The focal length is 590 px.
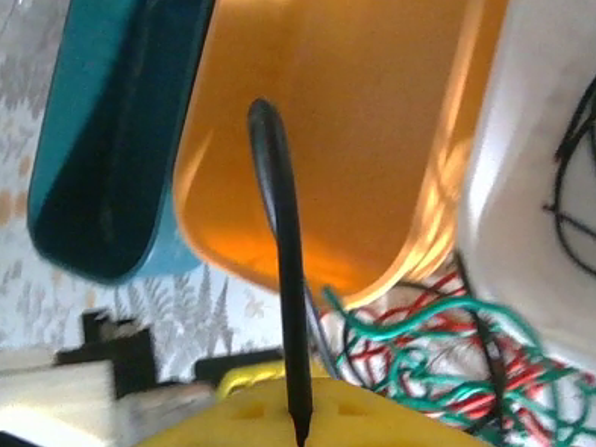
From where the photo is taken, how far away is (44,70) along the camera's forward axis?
23.18 inches

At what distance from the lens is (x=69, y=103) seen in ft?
1.485

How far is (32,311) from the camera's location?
0.549m

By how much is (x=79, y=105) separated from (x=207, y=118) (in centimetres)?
16.7

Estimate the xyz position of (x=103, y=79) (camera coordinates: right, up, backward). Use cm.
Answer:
(-15.7, 11.6, -47.0)

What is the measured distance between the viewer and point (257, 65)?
362 mm

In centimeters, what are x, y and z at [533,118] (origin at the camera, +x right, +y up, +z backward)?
(10.2, 4.5, -25.4)

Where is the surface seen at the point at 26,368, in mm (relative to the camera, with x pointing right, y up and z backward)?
(-67, -36, -147)

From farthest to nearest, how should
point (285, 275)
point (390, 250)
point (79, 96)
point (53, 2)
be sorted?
1. point (53, 2)
2. point (79, 96)
3. point (390, 250)
4. point (285, 275)

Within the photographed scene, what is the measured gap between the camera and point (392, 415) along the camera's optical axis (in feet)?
0.258

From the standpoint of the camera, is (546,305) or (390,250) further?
(390,250)

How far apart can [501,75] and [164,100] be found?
0.297 meters

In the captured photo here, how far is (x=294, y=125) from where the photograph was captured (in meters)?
0.373

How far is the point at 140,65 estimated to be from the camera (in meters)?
0.481

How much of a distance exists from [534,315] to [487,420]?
69 millimetres

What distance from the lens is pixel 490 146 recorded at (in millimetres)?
233

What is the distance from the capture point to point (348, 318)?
0.267 meters

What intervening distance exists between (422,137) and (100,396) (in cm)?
22.4

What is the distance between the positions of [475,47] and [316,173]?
142 mm

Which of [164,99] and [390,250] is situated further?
[164,99]

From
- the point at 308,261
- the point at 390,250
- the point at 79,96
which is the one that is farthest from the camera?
the point at 79,96

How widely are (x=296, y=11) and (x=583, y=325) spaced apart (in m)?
0.250
